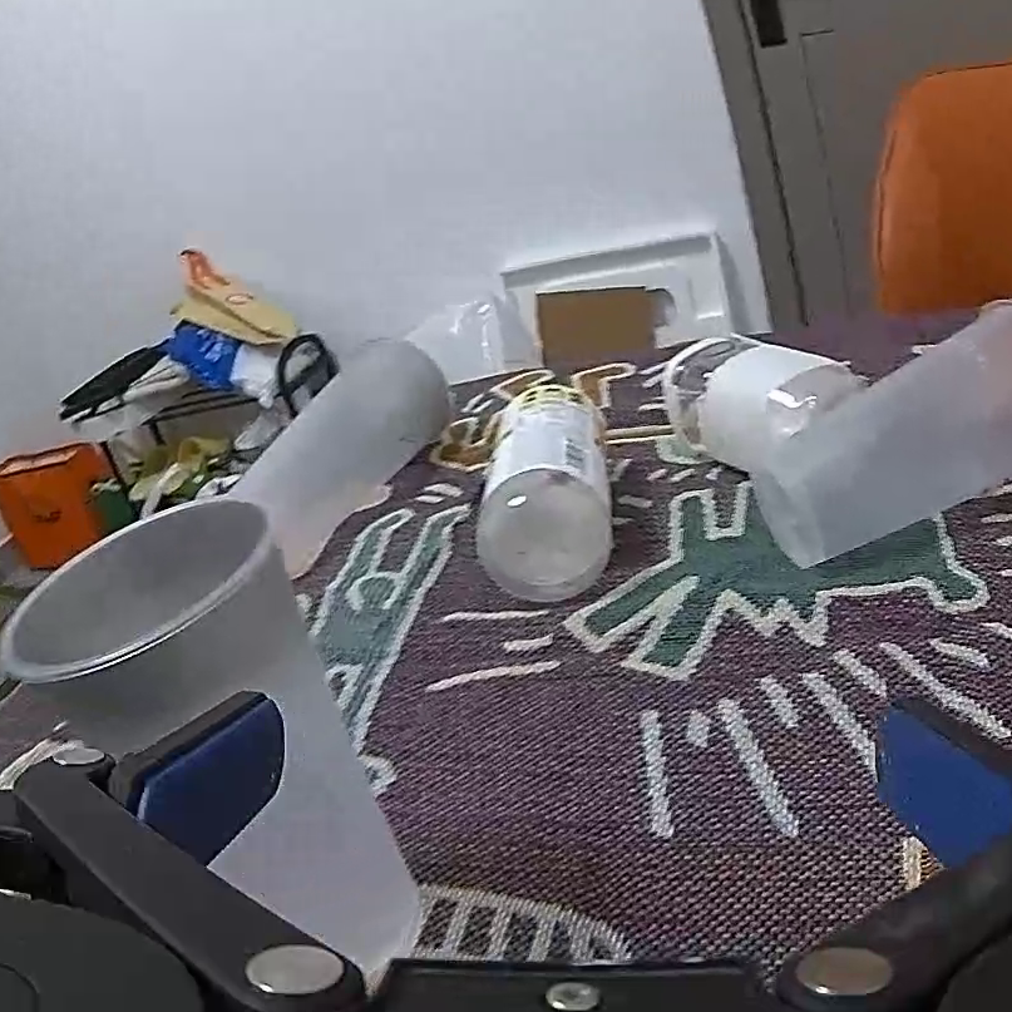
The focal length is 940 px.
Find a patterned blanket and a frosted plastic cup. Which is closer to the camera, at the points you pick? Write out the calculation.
Patterned blanket: pixel (640, 766), depth ≈ 32.1 cm
Frosted plastic cup: pixel (995, 404), depth ≈ 37.3 cm
Compare the depths: 32.1 < 37.3
Closer to the camera: patterned blanket
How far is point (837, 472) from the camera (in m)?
0.375
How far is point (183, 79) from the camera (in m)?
1.793
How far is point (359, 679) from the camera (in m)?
0.405
